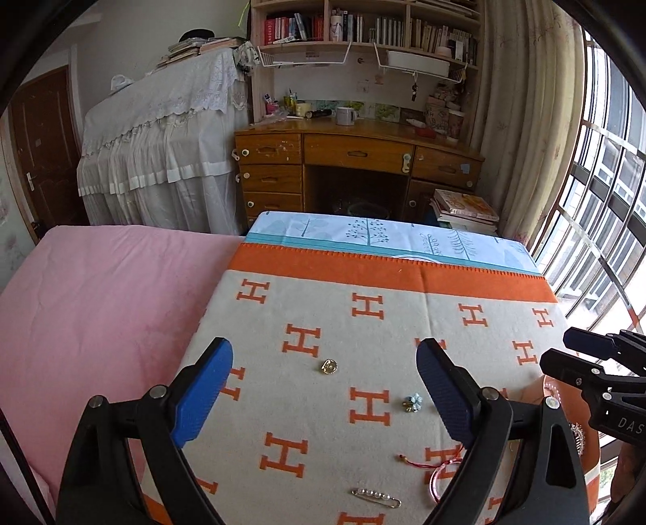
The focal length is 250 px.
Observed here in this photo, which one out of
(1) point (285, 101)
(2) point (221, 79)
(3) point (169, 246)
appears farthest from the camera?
(1) point (285, 101)

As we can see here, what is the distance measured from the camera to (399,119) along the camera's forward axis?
126.9 centimetres

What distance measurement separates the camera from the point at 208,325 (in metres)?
0.324

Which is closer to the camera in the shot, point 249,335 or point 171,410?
point 171,410

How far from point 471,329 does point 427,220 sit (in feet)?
2.690

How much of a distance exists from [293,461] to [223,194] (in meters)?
1.292

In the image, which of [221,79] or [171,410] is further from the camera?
[221,79]

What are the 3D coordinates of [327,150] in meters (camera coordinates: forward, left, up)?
(1.011, -0.027, 0.551)

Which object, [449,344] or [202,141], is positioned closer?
[449,344]

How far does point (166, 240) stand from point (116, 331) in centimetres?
34.8

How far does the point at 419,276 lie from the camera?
0.397 m

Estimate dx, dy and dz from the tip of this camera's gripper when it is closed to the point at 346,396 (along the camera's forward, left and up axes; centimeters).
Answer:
(12.7, -2.9, -10.4)

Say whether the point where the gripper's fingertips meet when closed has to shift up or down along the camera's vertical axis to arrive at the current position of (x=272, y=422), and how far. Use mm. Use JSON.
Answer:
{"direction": "down", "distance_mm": 127}

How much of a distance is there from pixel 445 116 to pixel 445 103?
13.8 cm

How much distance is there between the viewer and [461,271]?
40.9cm

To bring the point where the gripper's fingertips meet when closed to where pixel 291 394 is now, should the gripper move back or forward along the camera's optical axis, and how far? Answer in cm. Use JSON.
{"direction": "forward", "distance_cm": 12.8}

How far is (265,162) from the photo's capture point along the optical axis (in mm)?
1092

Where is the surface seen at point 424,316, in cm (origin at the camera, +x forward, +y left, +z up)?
(33.8, -15.0, -6.1)

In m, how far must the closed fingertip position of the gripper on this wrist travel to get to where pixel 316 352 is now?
0.181

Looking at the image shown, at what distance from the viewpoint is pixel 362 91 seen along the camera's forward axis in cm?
119.1

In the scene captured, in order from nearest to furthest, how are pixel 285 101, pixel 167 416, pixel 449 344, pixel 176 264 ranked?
pixel 167 416 → pixel 449 344 → pixel 176 264 → pixel 285 101

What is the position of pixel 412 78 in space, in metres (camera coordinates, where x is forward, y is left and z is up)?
(1.063, -0.536, 1.159)

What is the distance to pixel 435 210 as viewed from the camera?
0.899 m

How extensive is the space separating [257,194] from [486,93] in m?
1.299

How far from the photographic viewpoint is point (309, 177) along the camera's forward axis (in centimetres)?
117.3

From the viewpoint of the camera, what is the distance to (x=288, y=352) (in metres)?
0.300

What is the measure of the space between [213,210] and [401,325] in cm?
119.3
